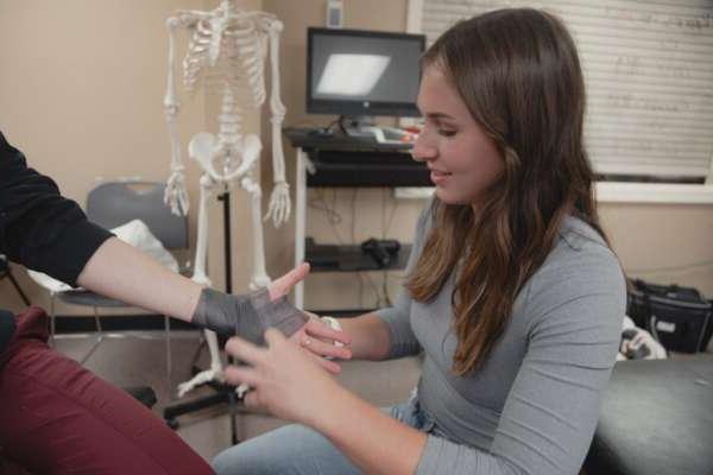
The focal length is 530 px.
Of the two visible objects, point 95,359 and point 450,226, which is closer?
point 450,226

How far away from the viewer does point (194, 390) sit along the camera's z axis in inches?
90.7

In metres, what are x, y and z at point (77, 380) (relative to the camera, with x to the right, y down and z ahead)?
(-0.43, 0.22, 0.81)

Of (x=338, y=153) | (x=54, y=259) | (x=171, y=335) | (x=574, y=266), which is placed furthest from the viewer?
(x=171, y=335)

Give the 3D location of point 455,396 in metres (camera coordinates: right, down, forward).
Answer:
(0.17, 0.27, 0.90)

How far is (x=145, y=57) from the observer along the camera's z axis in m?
2.58

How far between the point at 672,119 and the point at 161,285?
11.1 feet

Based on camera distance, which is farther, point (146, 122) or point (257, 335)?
point (146, 122)

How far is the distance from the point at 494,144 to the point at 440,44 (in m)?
0.18

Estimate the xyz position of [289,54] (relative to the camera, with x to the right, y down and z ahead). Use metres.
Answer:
(-0.35, -0.94, 2.71)

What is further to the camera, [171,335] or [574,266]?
[171,335]

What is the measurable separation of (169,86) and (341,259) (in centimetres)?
115

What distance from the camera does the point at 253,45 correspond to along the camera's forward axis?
74.6 inches

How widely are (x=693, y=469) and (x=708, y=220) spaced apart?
302cm

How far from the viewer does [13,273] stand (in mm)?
2666

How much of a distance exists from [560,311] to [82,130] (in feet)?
8.52

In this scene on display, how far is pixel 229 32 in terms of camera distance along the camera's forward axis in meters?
1.85

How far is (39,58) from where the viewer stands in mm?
2506

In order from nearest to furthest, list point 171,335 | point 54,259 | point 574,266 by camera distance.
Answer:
point 574,266, point 54,259, point 171,335

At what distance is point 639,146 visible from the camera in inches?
130

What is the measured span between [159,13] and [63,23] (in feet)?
1.46

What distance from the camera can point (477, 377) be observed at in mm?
852

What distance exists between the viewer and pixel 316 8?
8.79 feet
